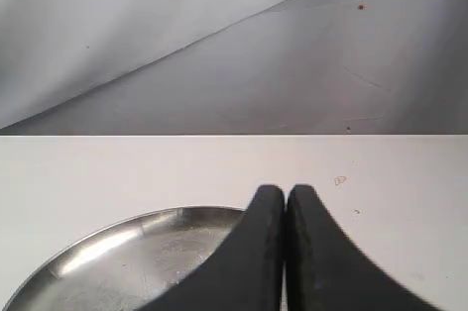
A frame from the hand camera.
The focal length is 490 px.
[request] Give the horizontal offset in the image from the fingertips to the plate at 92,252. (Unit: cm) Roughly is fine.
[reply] Left by 17 centimeters.
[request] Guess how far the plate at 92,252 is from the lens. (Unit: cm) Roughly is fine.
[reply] 46 centimeters.
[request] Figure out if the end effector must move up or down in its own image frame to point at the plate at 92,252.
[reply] Down.
